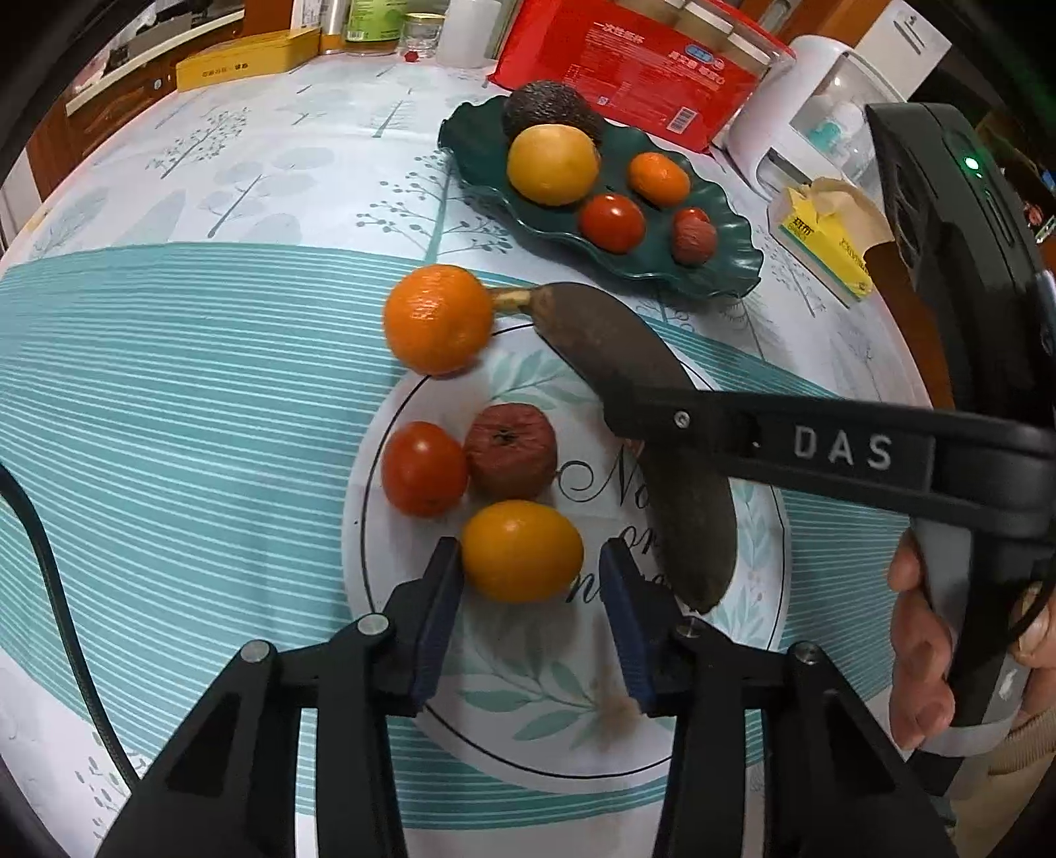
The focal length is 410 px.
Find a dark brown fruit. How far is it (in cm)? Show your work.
Pixel: (511, 442)
Edge pixels: (465, 452), (556, 450)
Size in pixels = √((556 - 465)² + (452 - 450)²) = 91 px
Physical size ≈ 2.8 cm
Distance from the camera = focal length · physical size / size in pixels = 410 · 2.8 / 91 = 12.6 cm
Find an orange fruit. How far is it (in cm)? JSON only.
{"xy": [437, 311], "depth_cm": 12.3}
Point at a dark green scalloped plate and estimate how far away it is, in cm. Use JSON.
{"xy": [474, 138], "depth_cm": 21.2}
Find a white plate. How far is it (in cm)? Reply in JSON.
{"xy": [529, 704], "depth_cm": 11.4}
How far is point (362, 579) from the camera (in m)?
0.115
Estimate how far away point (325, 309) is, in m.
0.147
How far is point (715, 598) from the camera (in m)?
0.129
